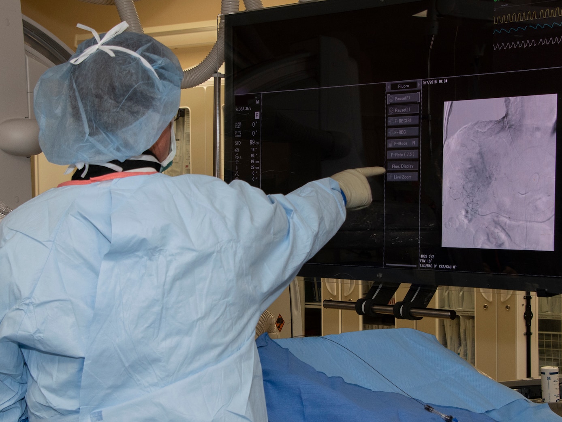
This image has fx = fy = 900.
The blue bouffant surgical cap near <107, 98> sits 1.62 m from the camera.
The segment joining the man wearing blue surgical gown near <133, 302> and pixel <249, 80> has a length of 0.94 m.
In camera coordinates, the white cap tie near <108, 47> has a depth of 1.62 m.
